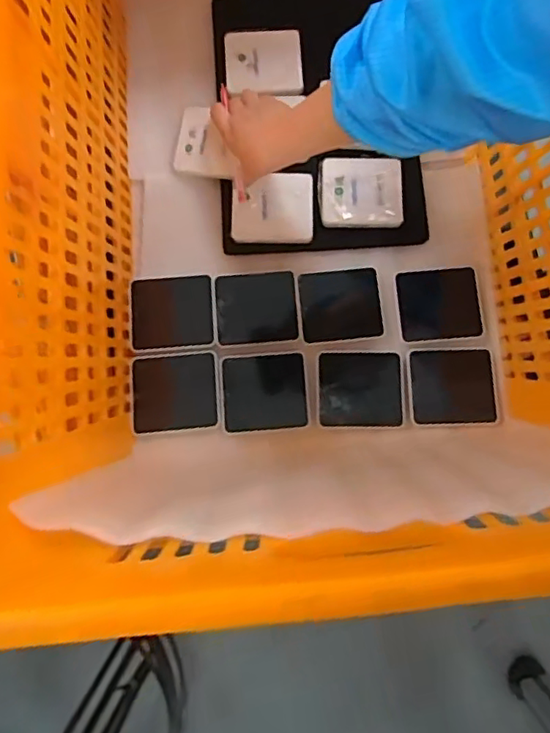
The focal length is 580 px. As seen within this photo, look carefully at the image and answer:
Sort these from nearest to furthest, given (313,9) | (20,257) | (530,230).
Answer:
1. (20,257)
2. (530,230)
3. (313,9)

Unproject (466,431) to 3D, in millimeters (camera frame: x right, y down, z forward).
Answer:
(210, 58, 667)

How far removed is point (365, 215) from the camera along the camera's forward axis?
2.176 ft

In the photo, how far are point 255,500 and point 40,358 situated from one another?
0.616ft

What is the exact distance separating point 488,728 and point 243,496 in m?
0.642

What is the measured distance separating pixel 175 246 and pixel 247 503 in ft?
1.138

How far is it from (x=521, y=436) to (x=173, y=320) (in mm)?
391

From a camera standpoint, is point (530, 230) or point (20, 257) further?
point (530, 230)

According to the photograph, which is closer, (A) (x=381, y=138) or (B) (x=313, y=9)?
(A) (x=381, y=138)

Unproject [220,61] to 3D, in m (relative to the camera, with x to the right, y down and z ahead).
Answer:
(-0.075, -0.430, 0.738)

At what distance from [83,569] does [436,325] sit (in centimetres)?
97.3

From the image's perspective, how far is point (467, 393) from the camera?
84.9 centimetres

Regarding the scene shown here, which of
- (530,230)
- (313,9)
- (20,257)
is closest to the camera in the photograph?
(20,257)

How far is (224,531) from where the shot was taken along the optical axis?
39.9cm

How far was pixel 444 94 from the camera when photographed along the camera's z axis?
0.356 m

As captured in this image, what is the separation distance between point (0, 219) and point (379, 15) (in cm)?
29.5

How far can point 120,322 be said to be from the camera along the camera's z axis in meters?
0.638

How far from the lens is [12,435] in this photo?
40.3 centimetres

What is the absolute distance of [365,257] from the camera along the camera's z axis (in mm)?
684

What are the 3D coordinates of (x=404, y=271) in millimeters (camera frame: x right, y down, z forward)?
(155, -122, 680)

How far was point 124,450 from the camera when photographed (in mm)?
659

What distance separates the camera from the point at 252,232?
0.669 meters
